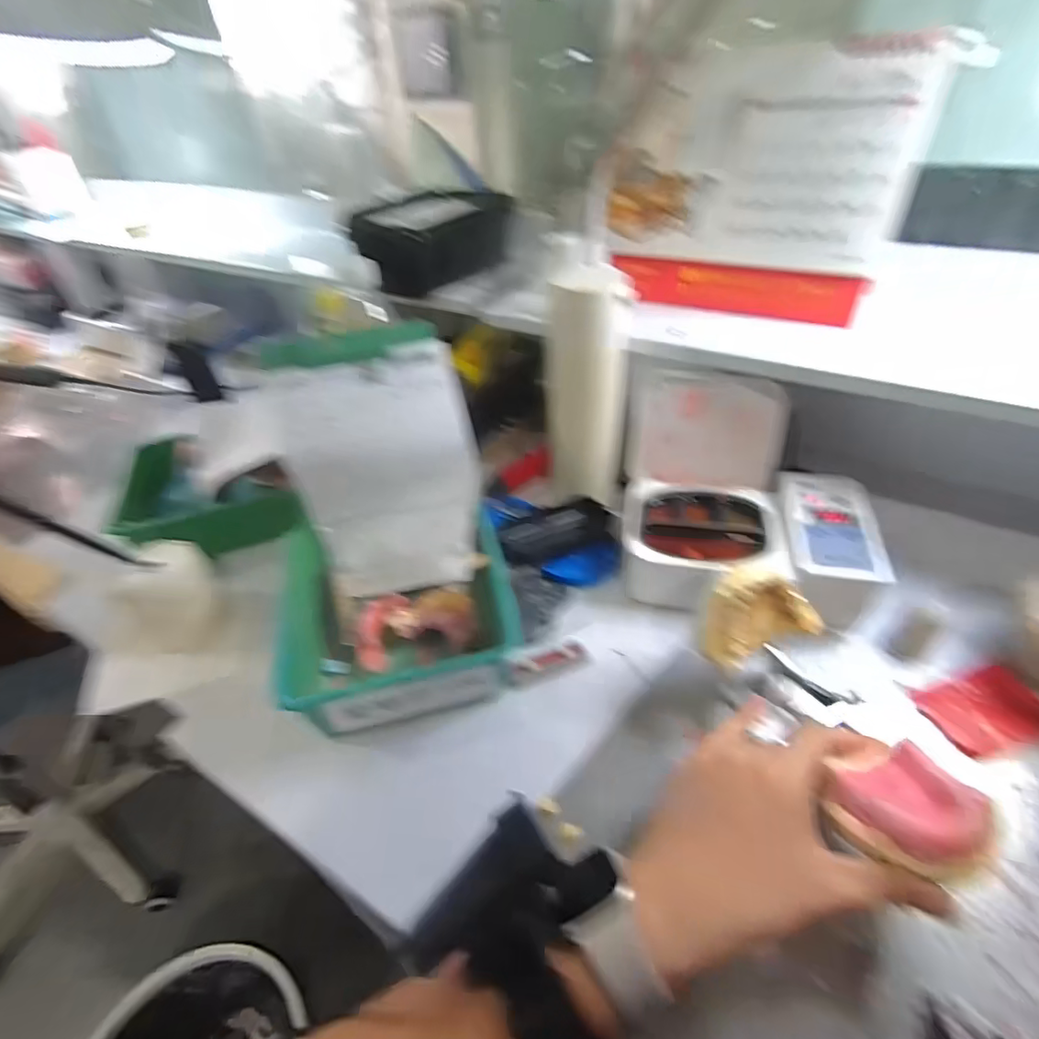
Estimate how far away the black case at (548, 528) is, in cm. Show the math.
Endpoints: (503, 554), (611, 513)
Actual size ≈ 11.0 cm
Size in the image = sqrt((611 - 503)^2 + (554 - 513)^2) = 116 px
Focal length ≈ 540 px
Distance from the camera = focal length * actual size / size in the image = 540 * 11.0 / 116 = 51.2 cm
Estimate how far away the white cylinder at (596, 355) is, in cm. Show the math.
Endpoints: (594, 237), (570, 497)
Actual size ≈ 23.9 cm
Size in the image = sqrt((594 - 570)^2 + (497 - 237)^2) = 261 px
Distance from the camera = focal length * actual size / size in the image = 540 * 23.9 / 261 = 49.4 cm
